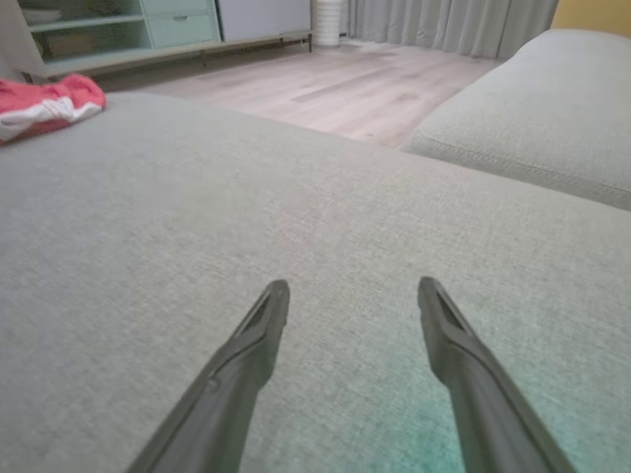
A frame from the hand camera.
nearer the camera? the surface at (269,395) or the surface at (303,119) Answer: The surface at (269,395).
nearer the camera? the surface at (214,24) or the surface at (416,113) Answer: The surface at (416,113).
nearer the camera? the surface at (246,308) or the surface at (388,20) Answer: The surface at (246,308).
